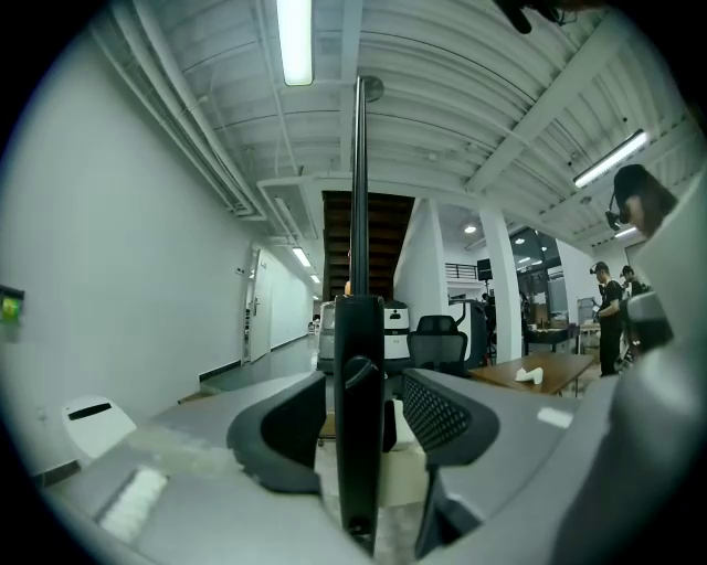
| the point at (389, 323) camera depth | 7.1 feet |
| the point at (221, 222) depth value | 5.9 feet |
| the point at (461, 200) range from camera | 5.9 feet |
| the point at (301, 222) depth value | 8.7 feet |
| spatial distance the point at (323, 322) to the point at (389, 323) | 3.2 feet |
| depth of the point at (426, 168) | 5.4 feet |
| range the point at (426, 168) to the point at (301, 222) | 6.7 feet |
